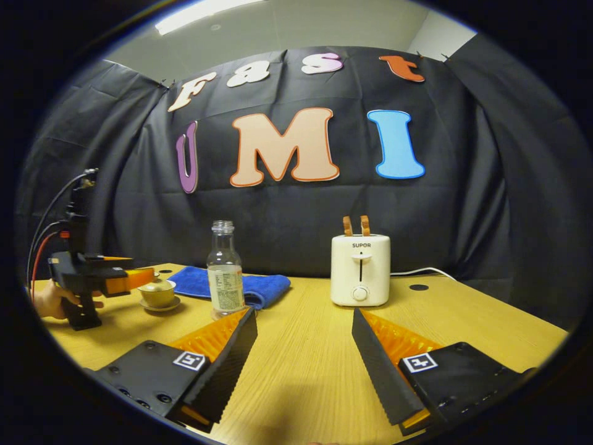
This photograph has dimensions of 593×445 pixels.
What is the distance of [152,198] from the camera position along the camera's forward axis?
74.6 cm

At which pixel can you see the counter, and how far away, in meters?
(310,346), 0.248 meters

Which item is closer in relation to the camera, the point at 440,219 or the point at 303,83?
the point at 440,219

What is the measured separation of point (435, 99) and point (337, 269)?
844mm

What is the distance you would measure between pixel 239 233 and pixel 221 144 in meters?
0.405

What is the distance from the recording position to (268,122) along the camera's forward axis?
63.0 cm

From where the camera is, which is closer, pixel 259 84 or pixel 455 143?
pixel 455 143

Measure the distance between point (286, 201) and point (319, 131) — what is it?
0.967 feet

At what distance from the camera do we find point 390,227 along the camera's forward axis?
574 mm

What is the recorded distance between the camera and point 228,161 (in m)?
0.679

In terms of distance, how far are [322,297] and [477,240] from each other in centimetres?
60.1

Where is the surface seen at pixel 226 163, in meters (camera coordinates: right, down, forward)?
(-0.267, -0.252, 0.682)

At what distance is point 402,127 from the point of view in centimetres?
54.7

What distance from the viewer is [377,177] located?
0.576 metres

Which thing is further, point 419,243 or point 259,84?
point 259,84

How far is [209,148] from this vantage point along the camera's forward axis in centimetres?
69.8

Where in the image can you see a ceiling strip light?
(205, 11)

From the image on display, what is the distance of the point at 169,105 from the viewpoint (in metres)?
0.795

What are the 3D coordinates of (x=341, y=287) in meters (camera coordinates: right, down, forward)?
(0.098, 0.162, 0.400)
